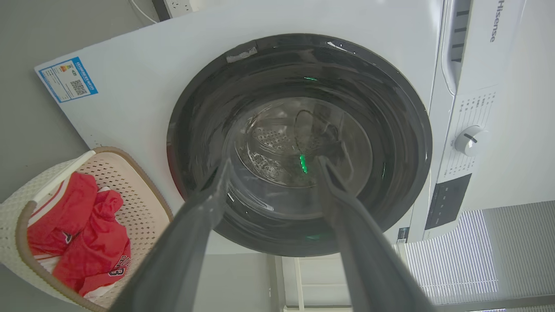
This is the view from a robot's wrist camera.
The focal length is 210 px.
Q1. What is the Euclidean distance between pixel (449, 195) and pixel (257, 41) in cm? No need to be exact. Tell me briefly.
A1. Taking depth into account, pixel (449, 195) and pixel (257, 41) are 58cm apart.

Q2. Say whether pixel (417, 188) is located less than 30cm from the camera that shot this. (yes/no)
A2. no

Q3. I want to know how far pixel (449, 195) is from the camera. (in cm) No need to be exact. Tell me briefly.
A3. The distance from the camera to pixel (449, 195) is 52cm.

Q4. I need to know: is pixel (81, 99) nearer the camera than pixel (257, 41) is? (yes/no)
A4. no

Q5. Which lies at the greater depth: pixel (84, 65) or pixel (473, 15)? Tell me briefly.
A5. Of pixel (84, 65) and pixel (473, 15), the one with the larger depth is pixel (84, 65).

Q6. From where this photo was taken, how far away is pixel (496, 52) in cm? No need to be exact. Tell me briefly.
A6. From where the picture was taken, pixel (496, 52) is about 33cm away.

